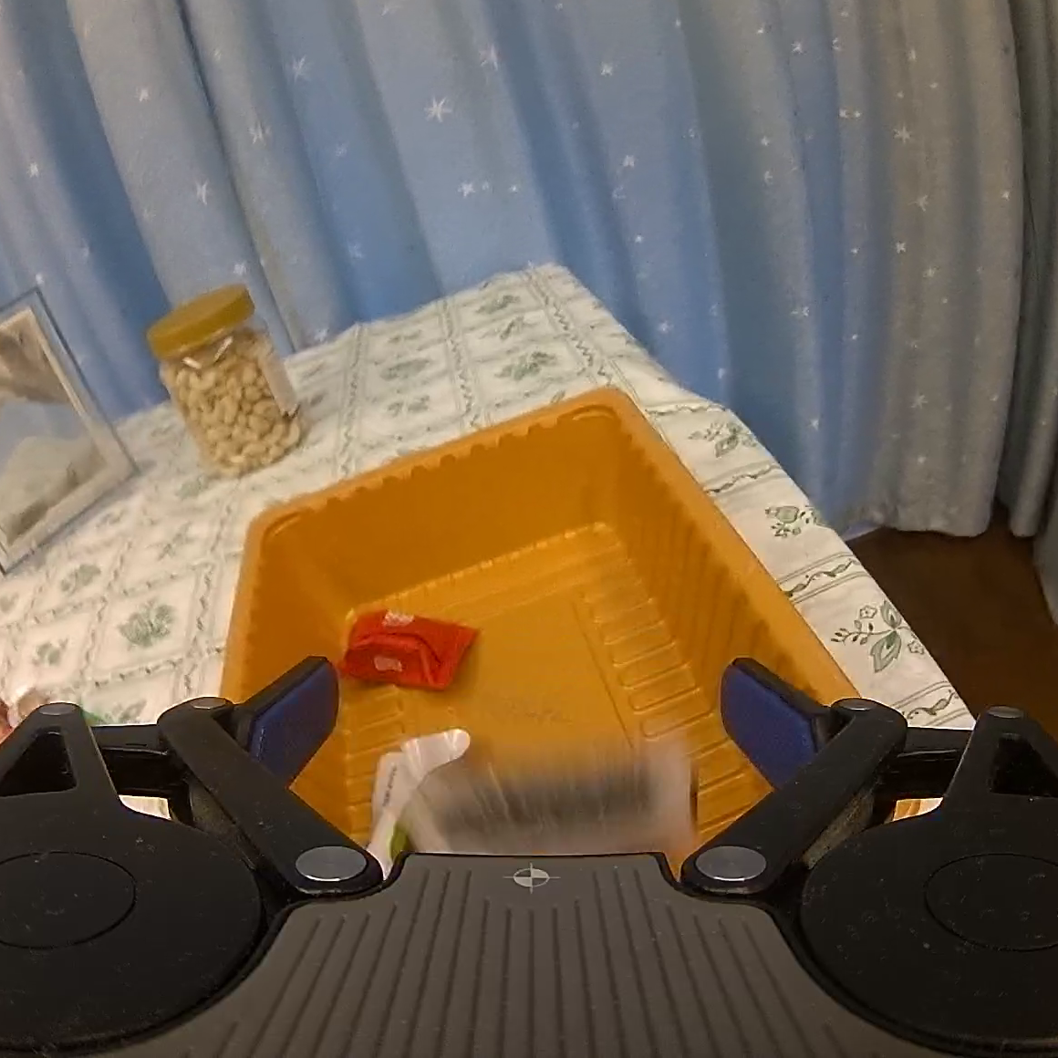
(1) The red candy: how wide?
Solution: 3.5 centimeters
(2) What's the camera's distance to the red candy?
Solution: 30.4 centimeters
